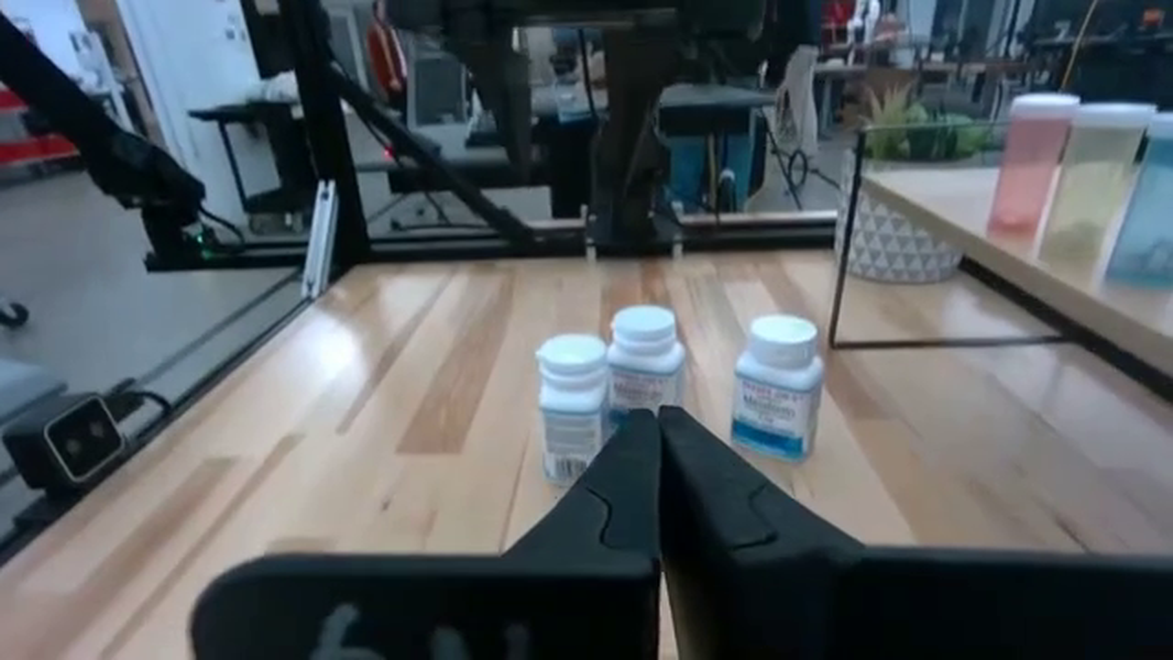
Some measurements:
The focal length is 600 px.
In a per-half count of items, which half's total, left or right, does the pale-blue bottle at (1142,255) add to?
right
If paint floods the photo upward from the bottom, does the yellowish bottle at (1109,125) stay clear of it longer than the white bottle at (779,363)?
yes
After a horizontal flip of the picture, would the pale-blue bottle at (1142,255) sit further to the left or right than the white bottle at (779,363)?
left
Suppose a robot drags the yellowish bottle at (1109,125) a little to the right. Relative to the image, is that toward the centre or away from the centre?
away from the centre
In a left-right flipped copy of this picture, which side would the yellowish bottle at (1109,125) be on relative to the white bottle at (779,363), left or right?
left
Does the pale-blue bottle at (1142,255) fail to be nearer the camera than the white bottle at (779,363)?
no
